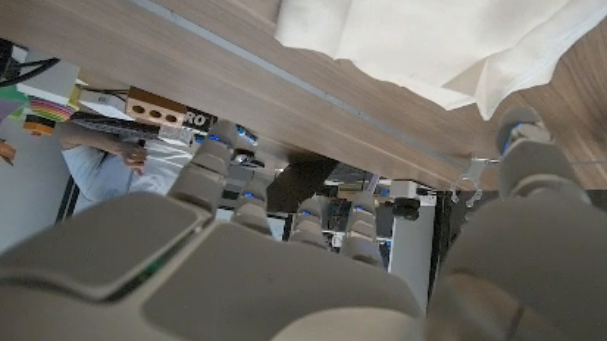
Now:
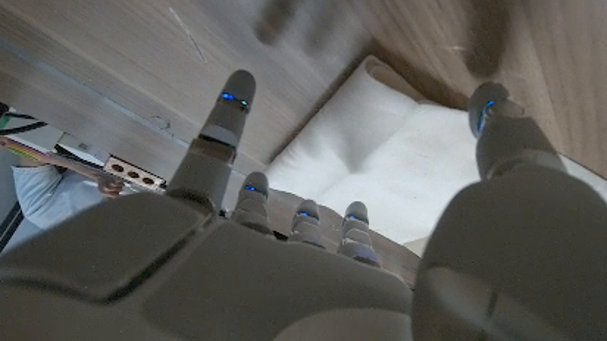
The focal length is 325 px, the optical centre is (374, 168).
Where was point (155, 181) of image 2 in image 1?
[177, 118]
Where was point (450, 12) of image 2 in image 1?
out of view
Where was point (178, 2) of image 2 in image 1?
out of view
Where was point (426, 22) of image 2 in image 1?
out of view
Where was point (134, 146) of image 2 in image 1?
[141, 56]
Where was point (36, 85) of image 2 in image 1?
out of view
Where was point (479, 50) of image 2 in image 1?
out of view
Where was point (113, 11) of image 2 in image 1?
out of view
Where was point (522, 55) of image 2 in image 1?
out of view
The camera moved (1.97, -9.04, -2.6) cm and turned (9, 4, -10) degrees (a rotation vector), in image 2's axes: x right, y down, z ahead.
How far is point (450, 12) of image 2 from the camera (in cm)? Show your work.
In image 1: out of view, so can't triangulate
Depth ≈ 12.4 cm
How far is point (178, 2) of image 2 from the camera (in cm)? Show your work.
In image 1: out of view, so can't triangulate
Depth ≈ 16.2 cm
